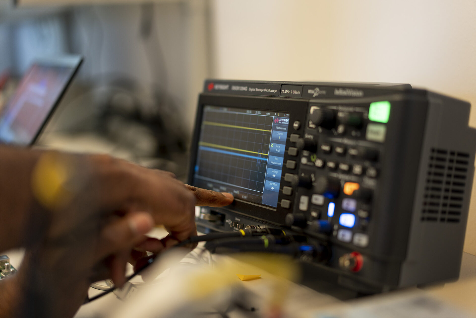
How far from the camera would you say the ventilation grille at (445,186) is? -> 58.0 cm.
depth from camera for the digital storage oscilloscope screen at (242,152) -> I'd say 71.5 cm.
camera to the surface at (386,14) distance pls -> I'd say 81.3 cm.
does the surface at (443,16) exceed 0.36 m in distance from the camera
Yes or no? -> yes
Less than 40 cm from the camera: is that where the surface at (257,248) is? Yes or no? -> no
